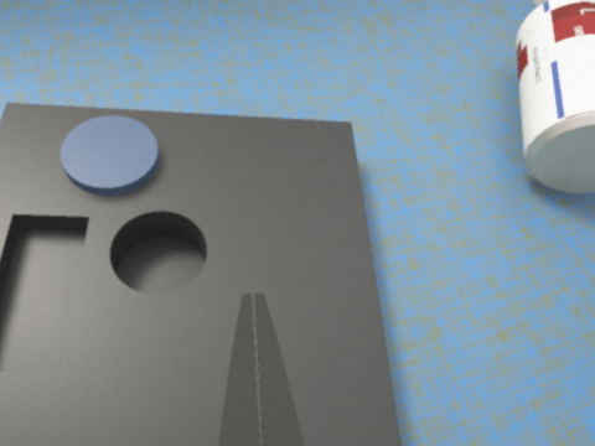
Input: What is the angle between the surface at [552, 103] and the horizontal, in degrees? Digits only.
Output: 62
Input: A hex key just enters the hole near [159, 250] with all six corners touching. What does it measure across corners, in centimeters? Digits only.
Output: 4.4
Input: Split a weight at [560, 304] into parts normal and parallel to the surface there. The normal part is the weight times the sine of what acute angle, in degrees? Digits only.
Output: 90
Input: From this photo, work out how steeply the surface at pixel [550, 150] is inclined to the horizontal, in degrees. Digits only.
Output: 90
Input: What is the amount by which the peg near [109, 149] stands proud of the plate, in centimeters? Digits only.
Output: 0.6
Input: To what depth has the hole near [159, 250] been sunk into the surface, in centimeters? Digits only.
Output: 2.4
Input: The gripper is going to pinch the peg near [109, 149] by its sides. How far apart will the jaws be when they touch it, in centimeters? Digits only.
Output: 4.7
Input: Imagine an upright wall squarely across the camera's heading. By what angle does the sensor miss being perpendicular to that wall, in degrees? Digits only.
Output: 34
